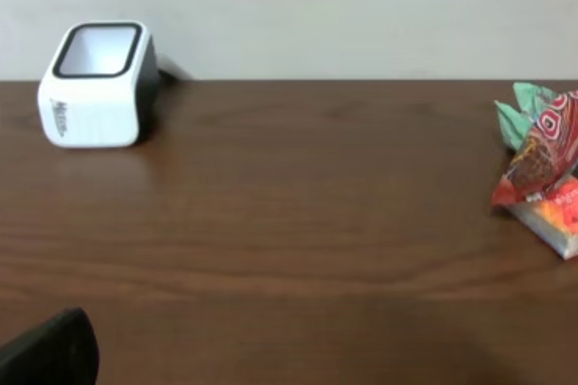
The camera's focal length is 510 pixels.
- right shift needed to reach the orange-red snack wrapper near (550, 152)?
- Yes.
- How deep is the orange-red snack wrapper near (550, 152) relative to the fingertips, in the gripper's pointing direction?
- 0.271 m.
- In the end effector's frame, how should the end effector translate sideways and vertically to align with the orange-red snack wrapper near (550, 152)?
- Right: 0.157 m and down: 0.081 m.
